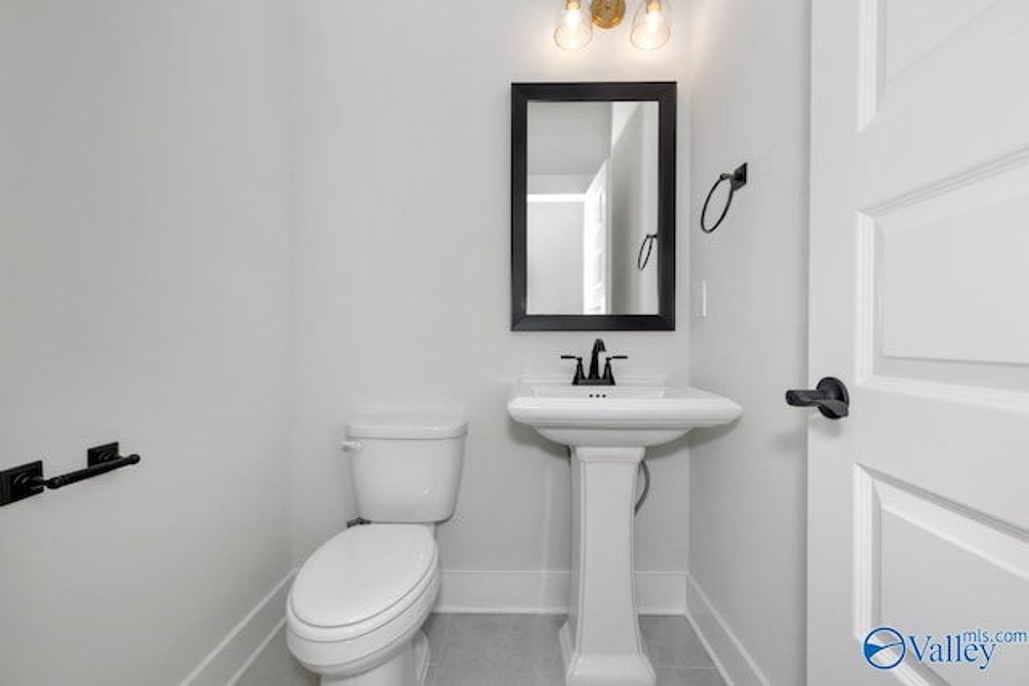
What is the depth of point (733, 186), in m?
1.323
